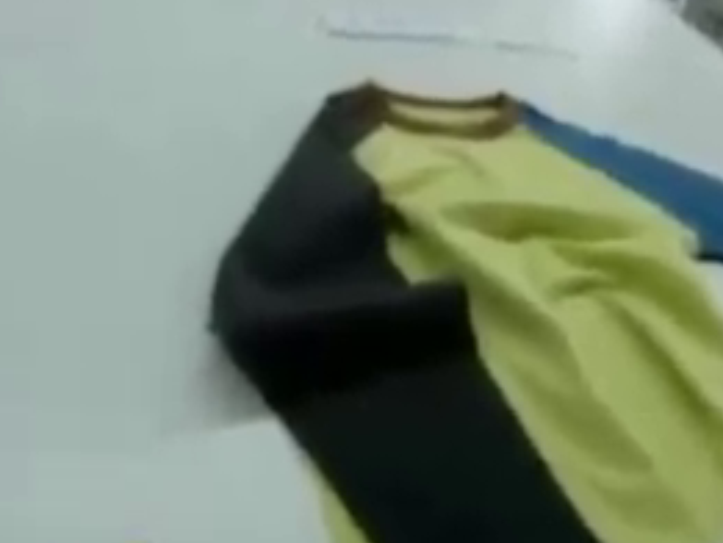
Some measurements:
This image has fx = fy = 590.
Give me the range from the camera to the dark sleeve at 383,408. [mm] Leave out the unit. 265
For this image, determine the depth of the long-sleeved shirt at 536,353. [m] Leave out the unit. 0.292
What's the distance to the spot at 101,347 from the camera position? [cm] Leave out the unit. 27.0
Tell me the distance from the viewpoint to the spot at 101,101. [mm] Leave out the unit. 418
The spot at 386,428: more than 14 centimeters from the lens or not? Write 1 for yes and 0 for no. 1
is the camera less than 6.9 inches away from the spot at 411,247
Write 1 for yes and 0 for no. 0
